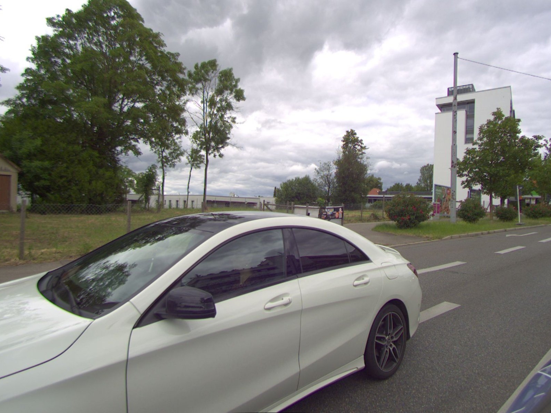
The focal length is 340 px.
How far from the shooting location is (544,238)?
15600 millimetres

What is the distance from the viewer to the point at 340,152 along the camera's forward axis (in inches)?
2422

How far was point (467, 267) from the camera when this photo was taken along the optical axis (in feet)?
27.0

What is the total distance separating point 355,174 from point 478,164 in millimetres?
32273

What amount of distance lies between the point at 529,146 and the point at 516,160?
1.25 meters

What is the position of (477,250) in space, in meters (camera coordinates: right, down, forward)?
(6.80, 1.41, 11.53)

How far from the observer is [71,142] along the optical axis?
21951 mm

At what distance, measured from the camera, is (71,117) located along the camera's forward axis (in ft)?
74.5

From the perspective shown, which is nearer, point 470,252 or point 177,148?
point 470,252

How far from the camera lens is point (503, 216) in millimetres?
28964

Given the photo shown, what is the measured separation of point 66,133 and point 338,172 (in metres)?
46.2

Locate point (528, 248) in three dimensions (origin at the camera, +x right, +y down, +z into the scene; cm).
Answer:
(894, 143, 1212)

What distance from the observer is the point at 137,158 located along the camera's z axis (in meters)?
23.8

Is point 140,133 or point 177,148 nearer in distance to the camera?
point 140,133

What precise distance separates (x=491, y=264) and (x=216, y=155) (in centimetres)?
2668

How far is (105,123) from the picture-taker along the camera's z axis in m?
22.5

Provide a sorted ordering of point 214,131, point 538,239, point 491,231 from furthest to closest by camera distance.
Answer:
point 214,131 → point 491,231 → point 538,239

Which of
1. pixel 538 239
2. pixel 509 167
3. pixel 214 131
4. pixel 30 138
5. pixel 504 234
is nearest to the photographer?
pixel 538 239

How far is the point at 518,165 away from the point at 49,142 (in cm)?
3371

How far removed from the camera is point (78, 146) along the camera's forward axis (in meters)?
21.9

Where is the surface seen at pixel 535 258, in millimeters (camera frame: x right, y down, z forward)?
(7388, 1427, 9768)

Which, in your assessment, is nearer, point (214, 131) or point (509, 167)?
point (509, 167)

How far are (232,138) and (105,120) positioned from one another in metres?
14.4
